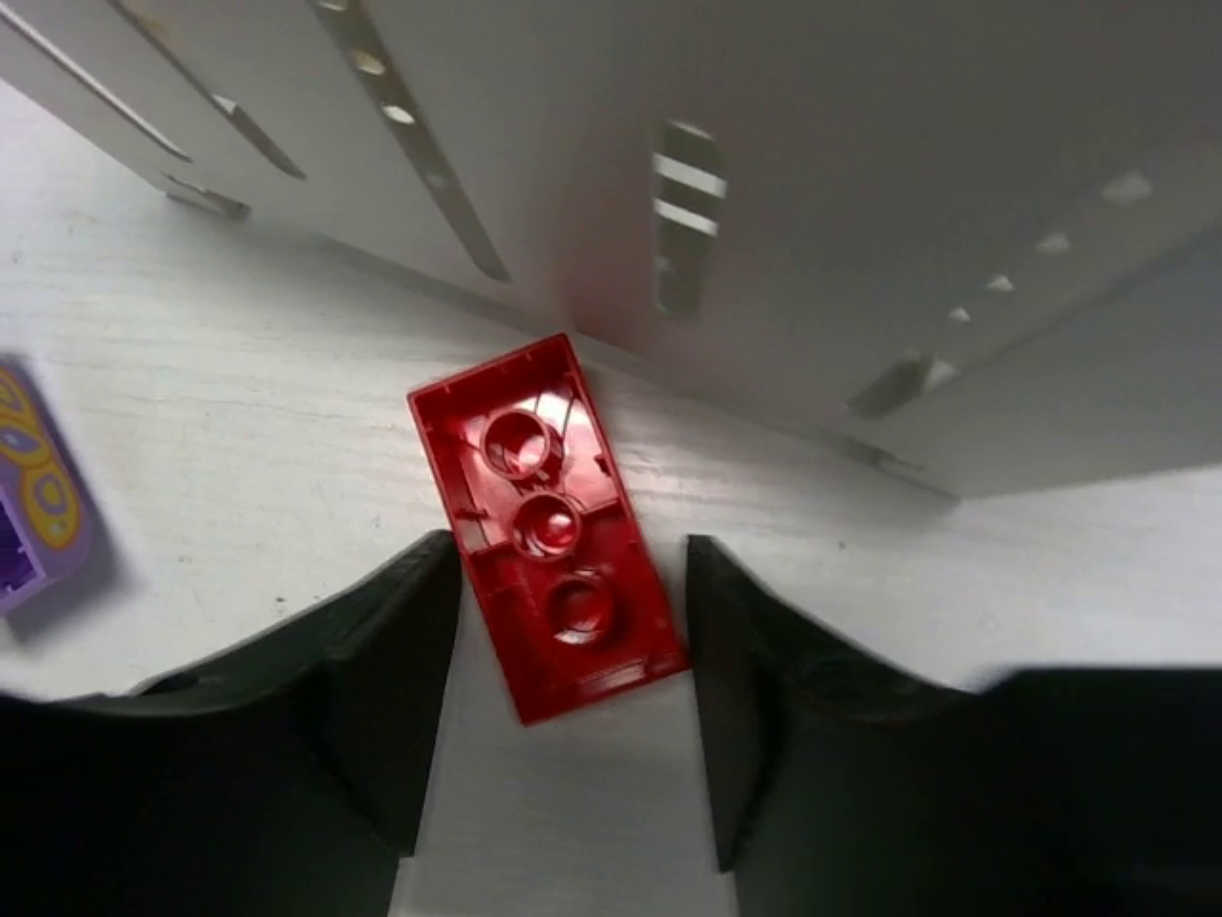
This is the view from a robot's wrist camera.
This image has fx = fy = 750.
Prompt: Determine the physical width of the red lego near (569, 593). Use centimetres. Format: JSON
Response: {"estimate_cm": 3.3}

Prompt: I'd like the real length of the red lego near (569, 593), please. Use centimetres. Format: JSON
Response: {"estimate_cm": 6.8}

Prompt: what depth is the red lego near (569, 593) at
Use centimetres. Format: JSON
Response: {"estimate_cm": 14.7}

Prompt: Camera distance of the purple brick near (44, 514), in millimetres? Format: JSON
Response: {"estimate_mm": 148}

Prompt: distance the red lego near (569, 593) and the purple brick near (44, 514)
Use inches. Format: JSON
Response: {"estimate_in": 4.2}

